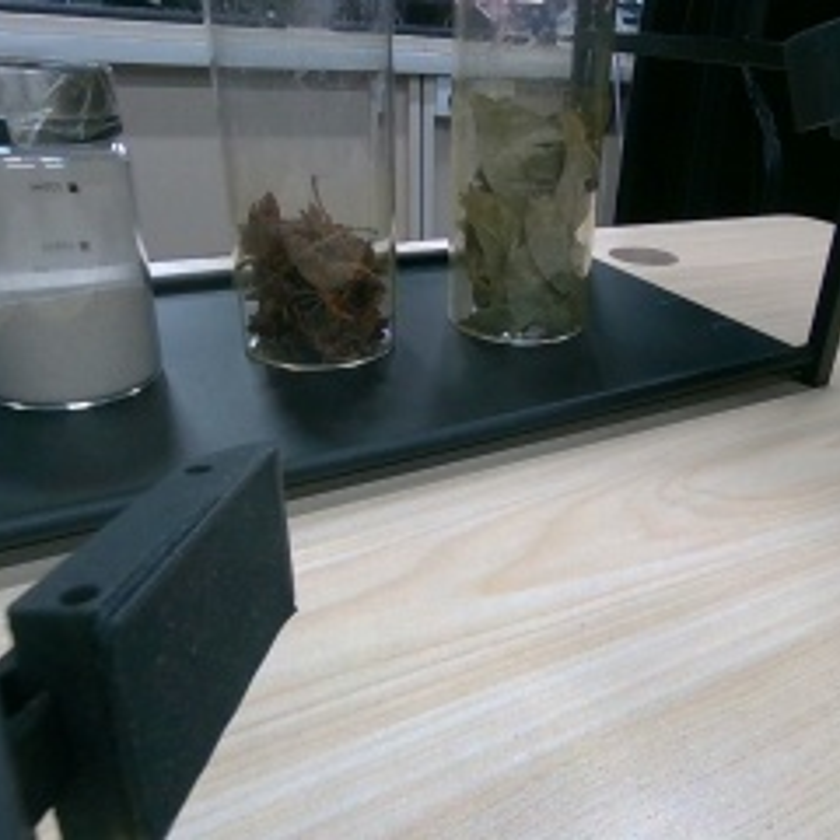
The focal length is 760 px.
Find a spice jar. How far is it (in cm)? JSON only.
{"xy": [26, 169], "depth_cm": 22.2}
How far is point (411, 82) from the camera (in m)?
1.541
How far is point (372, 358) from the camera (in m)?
0.312
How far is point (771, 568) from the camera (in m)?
0.220
